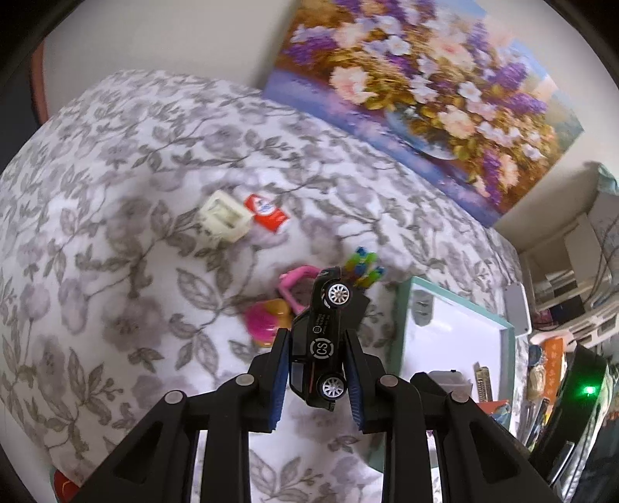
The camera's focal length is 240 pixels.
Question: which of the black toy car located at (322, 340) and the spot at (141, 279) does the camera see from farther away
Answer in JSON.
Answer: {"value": "spot at (141, 279)"}

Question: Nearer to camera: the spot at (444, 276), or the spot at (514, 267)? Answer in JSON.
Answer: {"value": "spot at (444, 276)"}

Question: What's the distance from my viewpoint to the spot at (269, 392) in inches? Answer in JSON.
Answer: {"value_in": 2.8}

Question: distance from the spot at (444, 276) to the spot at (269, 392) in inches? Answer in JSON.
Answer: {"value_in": 13.4}

